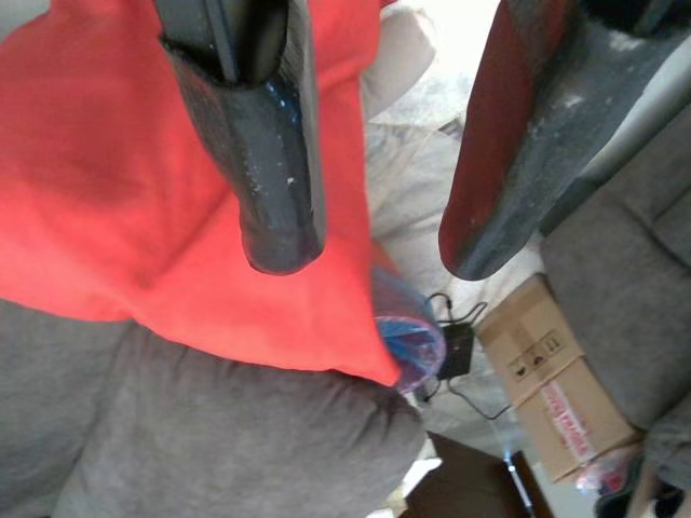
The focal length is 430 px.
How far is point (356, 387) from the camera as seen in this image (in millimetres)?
346

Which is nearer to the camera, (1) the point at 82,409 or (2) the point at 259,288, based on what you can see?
(2) the point at 259,288

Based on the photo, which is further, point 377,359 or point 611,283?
point 611,283

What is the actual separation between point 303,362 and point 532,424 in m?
0.862

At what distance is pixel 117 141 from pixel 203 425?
20.2 centimetres

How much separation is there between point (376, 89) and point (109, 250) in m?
0.526

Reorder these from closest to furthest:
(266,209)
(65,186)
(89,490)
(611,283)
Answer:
(266,209) → (65,186) → (89,490) → (611,283)

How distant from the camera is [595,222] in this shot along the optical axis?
0.801 metres

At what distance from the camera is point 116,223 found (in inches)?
9.52

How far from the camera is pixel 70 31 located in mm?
312

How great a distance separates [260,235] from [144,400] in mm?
297

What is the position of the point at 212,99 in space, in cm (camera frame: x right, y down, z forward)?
(-1.7, -2.1, 5.3)

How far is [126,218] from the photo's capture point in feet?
0.805

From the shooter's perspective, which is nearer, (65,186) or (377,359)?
(65,186)

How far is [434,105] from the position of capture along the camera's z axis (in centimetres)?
71.9

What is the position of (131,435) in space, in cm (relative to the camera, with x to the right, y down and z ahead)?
(-17.1, 13.5, 33.5)

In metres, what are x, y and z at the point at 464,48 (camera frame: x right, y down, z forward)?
(0.184, -0.341, 0.660)

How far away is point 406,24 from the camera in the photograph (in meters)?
0.602

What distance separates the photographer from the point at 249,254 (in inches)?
3.77

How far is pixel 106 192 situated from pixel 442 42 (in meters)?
0.580

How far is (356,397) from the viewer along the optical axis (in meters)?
0.342

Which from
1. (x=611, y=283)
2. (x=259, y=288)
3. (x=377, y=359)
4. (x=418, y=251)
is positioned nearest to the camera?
(x=259, y=288)

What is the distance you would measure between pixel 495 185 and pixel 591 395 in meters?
0.984
